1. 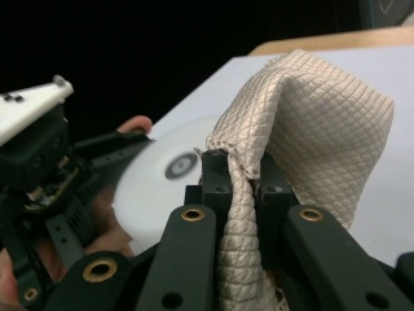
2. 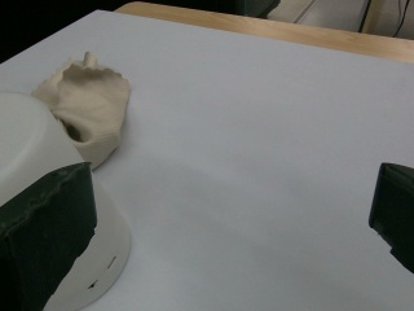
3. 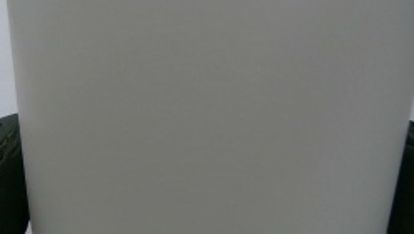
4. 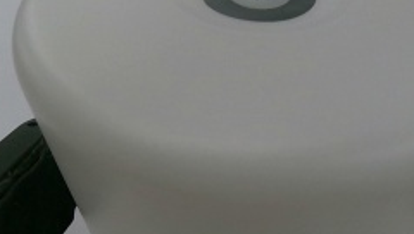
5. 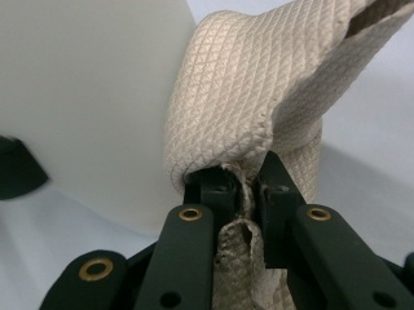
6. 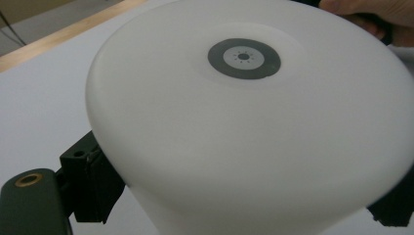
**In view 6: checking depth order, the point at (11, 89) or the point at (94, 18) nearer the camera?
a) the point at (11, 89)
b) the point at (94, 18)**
a

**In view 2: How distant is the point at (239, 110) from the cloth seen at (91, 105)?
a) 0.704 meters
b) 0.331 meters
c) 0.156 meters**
c

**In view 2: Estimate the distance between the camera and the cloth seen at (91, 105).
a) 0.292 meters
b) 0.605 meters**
a

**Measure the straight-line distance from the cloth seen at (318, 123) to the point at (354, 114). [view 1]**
0.013 meters

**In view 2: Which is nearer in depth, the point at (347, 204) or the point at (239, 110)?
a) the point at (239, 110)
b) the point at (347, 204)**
b

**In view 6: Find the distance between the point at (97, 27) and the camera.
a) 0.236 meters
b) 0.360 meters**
b

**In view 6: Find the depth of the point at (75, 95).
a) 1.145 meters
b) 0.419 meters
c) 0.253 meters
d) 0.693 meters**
c

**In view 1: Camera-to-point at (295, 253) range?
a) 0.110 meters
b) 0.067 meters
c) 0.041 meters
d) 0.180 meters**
b

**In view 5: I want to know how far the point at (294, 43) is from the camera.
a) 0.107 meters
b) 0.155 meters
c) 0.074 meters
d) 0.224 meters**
c

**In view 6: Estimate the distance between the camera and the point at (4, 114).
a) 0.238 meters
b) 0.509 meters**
a

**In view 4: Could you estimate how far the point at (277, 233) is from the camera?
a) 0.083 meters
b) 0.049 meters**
b

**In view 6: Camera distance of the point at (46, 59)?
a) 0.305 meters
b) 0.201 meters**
a

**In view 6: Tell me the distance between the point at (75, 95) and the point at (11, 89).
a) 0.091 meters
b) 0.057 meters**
a

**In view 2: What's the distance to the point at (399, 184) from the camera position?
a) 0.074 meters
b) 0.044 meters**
a

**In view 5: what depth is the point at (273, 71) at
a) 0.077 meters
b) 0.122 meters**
a

